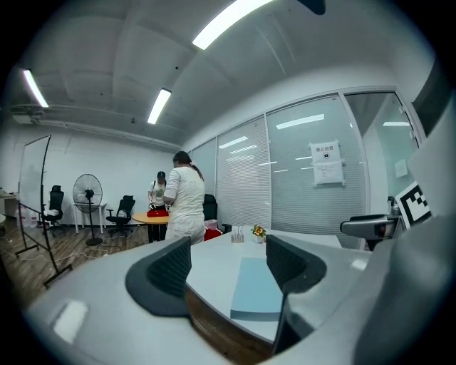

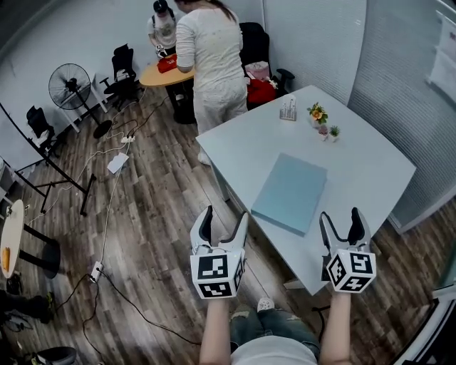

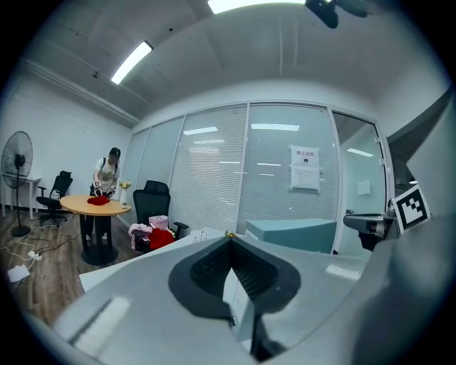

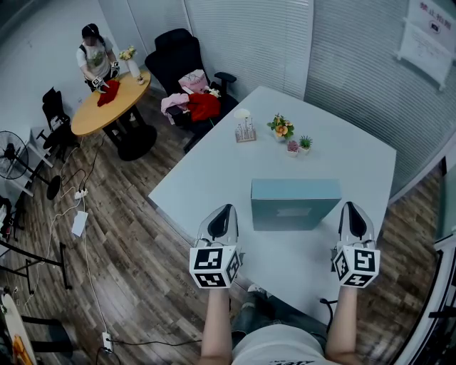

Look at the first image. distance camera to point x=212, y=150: 2.2 metres
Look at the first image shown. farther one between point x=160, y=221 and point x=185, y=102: Point x=185, y=102
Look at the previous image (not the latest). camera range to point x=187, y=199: 1.4 metres
